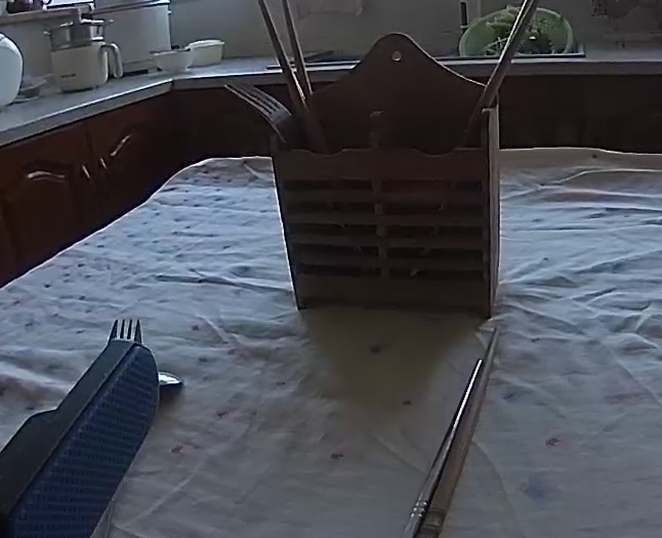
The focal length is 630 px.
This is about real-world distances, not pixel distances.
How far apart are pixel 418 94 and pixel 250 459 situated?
271 mm

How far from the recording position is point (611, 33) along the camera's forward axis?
60.53 inches

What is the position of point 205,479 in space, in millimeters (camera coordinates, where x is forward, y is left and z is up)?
(299, 64, -105)

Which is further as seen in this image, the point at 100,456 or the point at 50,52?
the point at 50,52

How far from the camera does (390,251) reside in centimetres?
42.5

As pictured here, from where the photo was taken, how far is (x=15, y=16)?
5.457 ft

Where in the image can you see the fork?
[124, 330]

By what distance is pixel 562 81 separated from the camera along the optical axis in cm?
127.9

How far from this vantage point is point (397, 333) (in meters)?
0.411

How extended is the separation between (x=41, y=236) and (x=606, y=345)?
1218 millimetres

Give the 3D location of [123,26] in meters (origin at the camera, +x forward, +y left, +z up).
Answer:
(1.815, 0.676, 0.734)

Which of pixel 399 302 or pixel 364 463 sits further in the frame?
pixel 399 302

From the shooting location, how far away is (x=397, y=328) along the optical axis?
41.7 cm

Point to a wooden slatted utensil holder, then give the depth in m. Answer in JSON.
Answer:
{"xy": [388, 223], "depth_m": 0.414}

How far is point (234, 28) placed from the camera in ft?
6.970

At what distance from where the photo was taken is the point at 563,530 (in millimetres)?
238

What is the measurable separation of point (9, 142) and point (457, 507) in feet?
3.952

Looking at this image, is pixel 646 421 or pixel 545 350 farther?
pixel 545 350
